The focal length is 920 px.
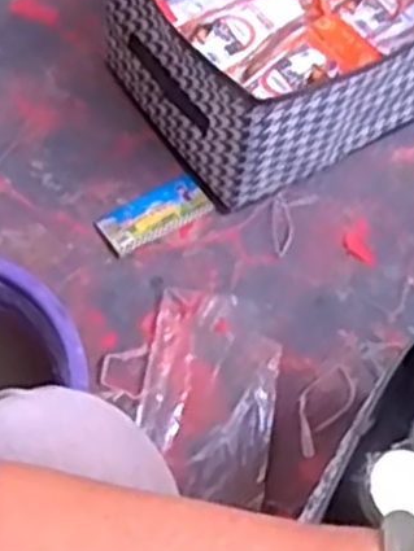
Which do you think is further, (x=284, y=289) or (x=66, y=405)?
(x=284, y=289)

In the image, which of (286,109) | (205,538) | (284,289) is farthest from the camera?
(284,289)

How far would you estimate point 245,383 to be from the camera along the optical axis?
90.6cm

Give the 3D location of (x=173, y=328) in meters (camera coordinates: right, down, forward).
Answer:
(-0.034, 0.053, 0.928)

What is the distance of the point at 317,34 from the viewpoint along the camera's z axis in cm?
103.8

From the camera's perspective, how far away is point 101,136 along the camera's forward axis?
1.075 metres

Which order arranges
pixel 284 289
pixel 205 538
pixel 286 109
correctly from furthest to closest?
1. pixel 284 289
2. pixel 286 109
3. pixel 205 538

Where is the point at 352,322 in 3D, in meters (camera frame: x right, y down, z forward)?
(0.148, 0.047, 0.947)

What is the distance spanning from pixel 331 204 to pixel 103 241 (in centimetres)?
25.7

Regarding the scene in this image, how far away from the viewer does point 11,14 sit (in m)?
1.154

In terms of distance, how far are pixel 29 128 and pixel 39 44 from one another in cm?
13.2

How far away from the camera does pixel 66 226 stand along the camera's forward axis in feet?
3.269

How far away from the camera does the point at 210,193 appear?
1.008m

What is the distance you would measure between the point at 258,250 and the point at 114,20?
309 millimetres

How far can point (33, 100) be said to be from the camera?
3.584 ft

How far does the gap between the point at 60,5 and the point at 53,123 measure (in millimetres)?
201

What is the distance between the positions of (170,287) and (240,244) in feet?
0.317

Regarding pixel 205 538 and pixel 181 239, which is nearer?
pixel 205 538

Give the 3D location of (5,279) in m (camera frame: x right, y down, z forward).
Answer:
(-0.187, 0.003, 0.847)

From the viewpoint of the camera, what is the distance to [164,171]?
103.4cm

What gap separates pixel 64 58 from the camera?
112.9 centimetres

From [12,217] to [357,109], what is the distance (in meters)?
0.390
